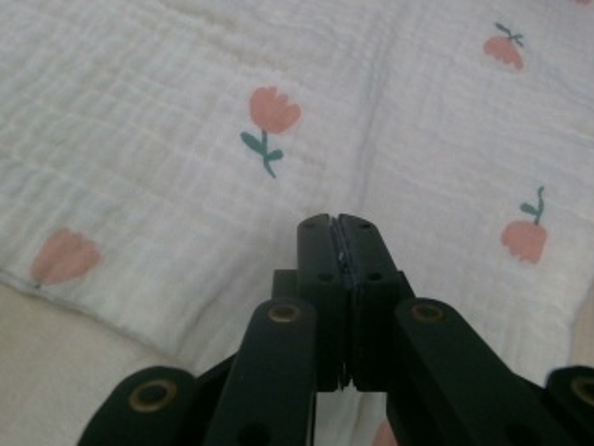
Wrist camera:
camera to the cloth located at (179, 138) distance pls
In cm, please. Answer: about 12.6 cm
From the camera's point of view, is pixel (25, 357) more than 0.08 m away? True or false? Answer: true
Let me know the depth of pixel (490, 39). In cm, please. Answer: about 17.3 cm
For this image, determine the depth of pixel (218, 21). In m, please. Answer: about 0.147 m
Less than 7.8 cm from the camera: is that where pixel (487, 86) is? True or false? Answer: false
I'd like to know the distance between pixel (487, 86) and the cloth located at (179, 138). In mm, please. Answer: about 122 mm
